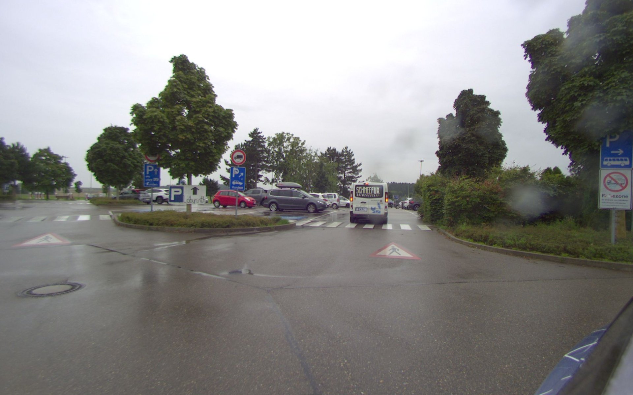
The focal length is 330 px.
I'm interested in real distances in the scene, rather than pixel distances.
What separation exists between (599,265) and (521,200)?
5875mm

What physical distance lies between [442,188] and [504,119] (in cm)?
535

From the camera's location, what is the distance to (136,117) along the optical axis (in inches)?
474

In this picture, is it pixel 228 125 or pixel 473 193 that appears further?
pixel 228 125

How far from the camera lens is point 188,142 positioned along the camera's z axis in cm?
1228

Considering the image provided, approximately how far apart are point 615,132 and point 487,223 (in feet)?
13.9

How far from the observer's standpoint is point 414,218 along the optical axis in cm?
1927

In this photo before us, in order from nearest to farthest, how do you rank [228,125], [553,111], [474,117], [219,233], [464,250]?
[464,250], [553,111], [219,233], [228,125], [474,117]

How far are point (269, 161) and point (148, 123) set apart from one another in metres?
53.2

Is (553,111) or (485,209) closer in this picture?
(553,111)

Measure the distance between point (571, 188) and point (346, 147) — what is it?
5854 cm

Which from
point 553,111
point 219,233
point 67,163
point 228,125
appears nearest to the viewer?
point 553,111

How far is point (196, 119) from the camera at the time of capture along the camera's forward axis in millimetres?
11957

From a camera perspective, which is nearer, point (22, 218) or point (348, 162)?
point (22, 218)

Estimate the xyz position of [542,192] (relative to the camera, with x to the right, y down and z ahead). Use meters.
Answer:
(9.14, -0.07, 13.00)

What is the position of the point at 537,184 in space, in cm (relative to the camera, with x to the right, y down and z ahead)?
(888, -33, 1289)

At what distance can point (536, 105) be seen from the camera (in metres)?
9.49

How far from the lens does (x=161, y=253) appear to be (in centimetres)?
761

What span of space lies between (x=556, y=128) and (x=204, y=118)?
11336mm

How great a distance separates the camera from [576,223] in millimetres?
11011

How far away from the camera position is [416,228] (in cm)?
1336

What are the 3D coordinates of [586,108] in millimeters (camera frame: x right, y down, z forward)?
(6317, -1889, 7531)

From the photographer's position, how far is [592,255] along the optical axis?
7.16 metres
